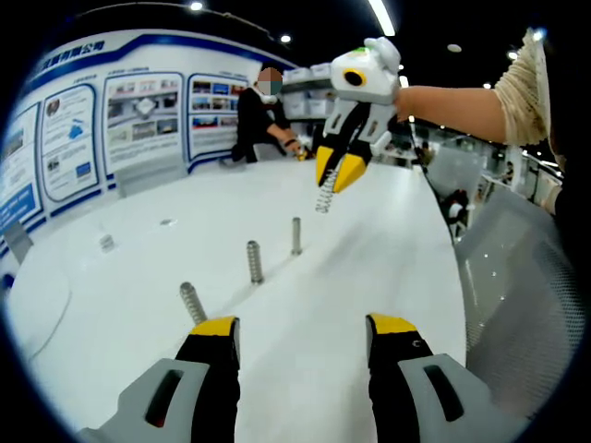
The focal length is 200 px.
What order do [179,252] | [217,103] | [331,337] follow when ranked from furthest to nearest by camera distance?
[217,103]
[179,252]
[331,337]

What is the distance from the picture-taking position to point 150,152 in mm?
1497

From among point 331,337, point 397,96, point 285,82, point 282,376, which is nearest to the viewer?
point 282,376

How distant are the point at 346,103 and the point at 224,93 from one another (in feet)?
8.38

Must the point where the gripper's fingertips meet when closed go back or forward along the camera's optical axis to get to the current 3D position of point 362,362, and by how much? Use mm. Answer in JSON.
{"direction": "forward", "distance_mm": 23}

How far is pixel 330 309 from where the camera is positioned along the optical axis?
201 mm

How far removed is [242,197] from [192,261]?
1.110ft

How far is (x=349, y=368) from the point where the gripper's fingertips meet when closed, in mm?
80

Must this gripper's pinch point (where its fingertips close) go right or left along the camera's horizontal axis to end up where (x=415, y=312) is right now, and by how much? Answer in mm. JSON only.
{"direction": "right", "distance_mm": 133}

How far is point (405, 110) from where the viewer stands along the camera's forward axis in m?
0.21

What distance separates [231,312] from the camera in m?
0.19

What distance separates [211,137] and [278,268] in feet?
7.90

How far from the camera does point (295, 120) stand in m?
2.54

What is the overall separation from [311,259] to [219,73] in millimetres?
2679

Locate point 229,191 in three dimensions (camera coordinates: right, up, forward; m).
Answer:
(-0.237, 0.119, 0.637)

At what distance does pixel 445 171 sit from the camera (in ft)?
3.46

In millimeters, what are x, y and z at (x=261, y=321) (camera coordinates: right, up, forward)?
(-38, -99, 185)

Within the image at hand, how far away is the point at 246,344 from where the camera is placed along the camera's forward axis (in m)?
0.16

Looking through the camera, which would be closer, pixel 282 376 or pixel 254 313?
pixel 282 376

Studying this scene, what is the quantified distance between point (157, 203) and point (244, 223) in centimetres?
41.2

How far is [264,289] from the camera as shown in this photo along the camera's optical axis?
0.23m

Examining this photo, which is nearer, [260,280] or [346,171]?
[346,171]

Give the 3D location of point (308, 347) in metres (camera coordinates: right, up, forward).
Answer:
(0.010, -0.113, 0.157)

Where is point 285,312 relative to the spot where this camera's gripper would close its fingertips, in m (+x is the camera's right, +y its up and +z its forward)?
(-0.017, -0.035, 0.083)

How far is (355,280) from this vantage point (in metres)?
0.24

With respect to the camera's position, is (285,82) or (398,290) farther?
(285,82)

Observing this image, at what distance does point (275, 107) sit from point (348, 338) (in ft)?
5.34
